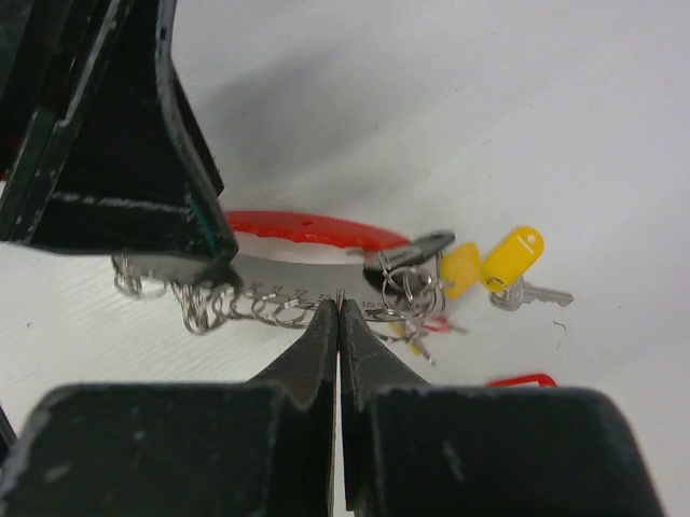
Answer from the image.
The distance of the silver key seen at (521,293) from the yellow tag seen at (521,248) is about 2.8 centimetres.
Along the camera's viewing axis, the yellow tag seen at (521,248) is 25.8 centimetres out.
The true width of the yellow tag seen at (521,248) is 2.3 centimetres.
